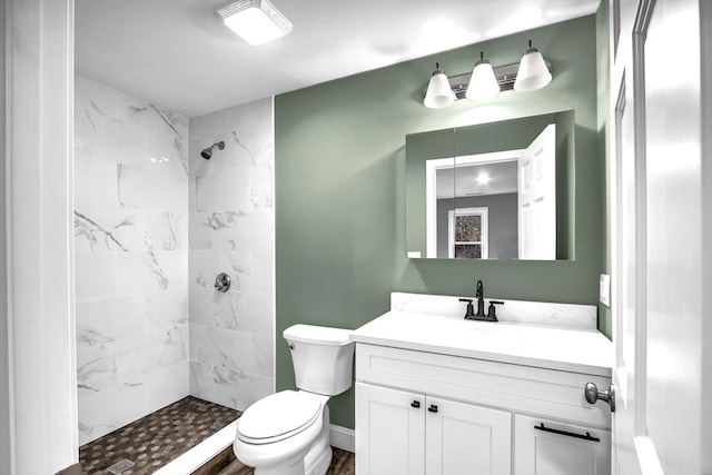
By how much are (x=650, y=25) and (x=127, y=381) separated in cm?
304

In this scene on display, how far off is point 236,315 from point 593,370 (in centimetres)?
224

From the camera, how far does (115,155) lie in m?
2.30

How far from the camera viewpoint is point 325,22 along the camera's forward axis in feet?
5.30

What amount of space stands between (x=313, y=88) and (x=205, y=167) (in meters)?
1.14

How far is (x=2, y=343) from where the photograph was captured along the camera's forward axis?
480mm

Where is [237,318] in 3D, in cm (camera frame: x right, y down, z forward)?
(-91, 62, 254)

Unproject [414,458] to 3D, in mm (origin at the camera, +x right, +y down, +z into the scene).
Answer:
(247, 936, 1406)

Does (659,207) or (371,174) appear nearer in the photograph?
(659,207)

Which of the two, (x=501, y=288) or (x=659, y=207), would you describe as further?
(x=501, y=288)

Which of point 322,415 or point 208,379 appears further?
point 208,379

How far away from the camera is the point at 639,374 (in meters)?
0.54

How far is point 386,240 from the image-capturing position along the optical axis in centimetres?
204

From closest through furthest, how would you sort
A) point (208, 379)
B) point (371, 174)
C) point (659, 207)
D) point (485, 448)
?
point (659, 207), point (485, 448), point (371, 174), point (208, 379)

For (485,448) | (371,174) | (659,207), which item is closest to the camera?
(659,207)

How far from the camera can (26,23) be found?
488 mm

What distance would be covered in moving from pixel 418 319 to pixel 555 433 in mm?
748

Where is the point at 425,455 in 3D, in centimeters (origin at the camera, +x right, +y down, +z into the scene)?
(29, 91, 138)

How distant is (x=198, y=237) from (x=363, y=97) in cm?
174

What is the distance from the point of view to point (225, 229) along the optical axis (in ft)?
8.59

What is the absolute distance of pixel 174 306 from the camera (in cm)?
268

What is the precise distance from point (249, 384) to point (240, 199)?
139 cm

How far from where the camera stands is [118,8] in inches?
59.4
